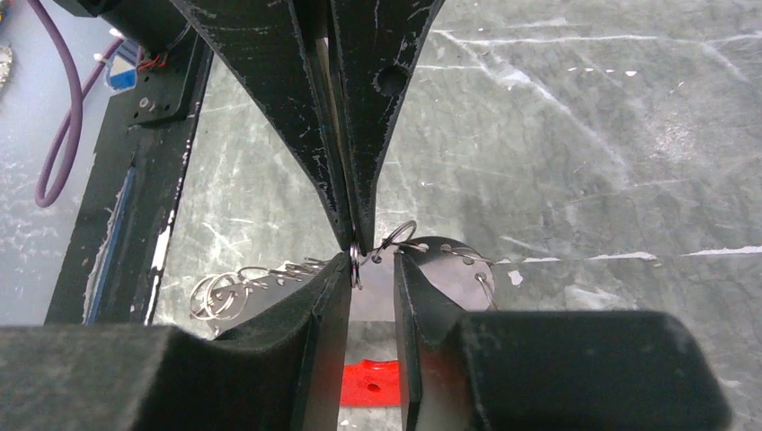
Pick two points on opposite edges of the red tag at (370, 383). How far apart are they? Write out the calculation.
Physical span ≈ 2.3 cm
Edges: (370, 406), (371, 361)
Span in pixels = √((371 − 370)² + (406 − 361)²) = 45 px
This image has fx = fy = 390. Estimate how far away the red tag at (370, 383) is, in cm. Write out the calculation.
Distance = focal length × physical span / span in pixels = 390 × 2.3 / 45 = 19.9 cm
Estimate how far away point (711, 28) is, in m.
0.202
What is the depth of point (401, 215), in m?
0.234
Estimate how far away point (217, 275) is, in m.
0.273
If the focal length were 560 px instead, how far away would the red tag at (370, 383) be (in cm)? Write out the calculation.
Distance = focal length × physical span / span in pixels = 560 × 2.3 / 45 = 28.6 cm
